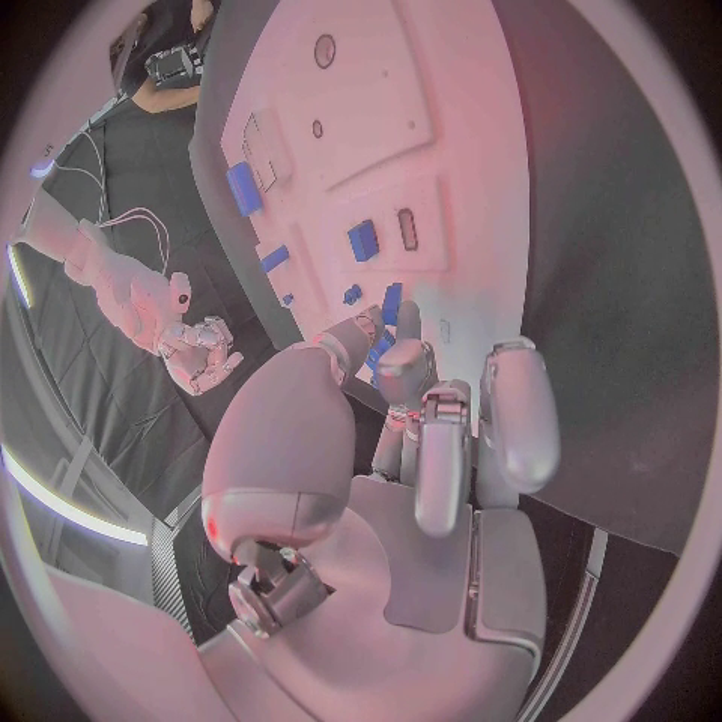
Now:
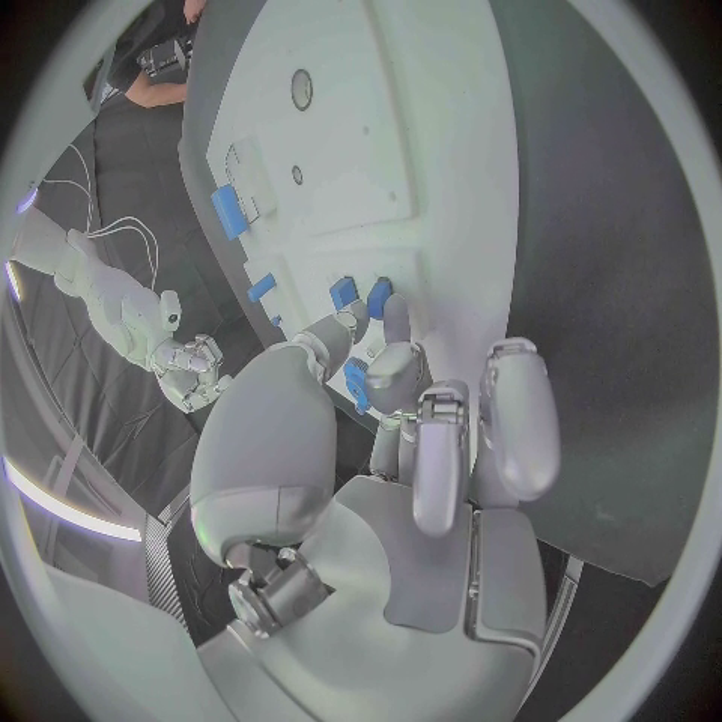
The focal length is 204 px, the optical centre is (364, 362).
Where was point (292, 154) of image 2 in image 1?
[313, 110]
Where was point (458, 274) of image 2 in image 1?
[477, 192]
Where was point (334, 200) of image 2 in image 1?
[354, 143]
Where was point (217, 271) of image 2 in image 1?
[227, 272]
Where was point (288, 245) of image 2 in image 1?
[303, 210]
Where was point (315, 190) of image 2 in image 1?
[334, 138]
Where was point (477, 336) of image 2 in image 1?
[502, 257]
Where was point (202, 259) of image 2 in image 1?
[212, 260]
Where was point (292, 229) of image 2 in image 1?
[308, 190]
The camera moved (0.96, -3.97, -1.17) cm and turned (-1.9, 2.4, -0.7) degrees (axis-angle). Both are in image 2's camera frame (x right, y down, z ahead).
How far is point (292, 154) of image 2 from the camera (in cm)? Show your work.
In image 1: (313, 110)
Lens distortion: too large to triangulate
Depth by eye ≈ 11.6 cm
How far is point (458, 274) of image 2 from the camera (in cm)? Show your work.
In image 1: (477, 192)
Lens distortion: too large to triangulate
Depth by eye ≈ 10.1 cm
